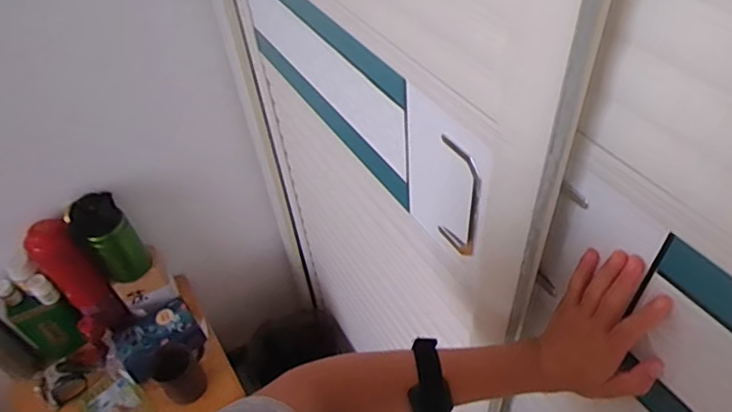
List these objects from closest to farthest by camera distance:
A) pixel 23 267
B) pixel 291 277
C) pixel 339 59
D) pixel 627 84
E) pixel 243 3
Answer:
pixel 627 84 → pixel 339 59 → pixel 243 3 → pixel 23 267 → pixel 291 277

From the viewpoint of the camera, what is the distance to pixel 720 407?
38.0 cm

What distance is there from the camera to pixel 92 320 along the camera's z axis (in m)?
1.128

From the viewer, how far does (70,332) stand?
1149 mm

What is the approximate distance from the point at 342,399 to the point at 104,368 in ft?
2.835

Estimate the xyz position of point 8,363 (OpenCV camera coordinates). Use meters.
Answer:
(-0.751, 0.331, 1.101)

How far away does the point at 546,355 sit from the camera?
46.8cm

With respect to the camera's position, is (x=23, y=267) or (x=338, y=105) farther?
(x=23, y=267)

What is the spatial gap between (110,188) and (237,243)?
0.315 metres

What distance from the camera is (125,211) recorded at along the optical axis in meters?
1.041

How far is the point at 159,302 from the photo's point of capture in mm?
1204

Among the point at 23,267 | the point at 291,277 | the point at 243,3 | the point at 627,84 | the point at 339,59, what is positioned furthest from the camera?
the point at 291,277

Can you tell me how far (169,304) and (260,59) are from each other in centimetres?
59.4

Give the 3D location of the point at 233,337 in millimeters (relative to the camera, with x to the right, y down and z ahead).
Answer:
(-346, 344, 1373)

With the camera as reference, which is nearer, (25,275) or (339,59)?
(339,59)

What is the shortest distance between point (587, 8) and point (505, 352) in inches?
12.49

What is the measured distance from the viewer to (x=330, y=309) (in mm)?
1410

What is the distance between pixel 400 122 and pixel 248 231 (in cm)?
77.7

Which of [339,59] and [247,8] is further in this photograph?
[247,8]

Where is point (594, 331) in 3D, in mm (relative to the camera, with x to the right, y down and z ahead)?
(186, 102, 427)

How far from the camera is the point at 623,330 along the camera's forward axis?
1.325 ft

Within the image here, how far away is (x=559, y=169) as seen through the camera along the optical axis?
36.2cm

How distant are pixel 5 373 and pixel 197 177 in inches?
23.02
